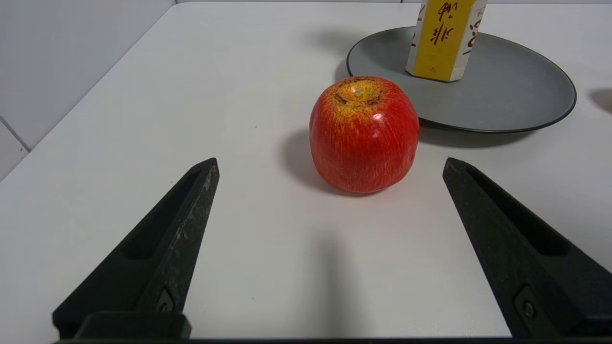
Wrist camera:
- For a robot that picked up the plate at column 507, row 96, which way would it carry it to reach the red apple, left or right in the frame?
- Left
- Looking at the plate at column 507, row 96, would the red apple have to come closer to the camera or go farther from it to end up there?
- Farther
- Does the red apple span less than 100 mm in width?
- Yes
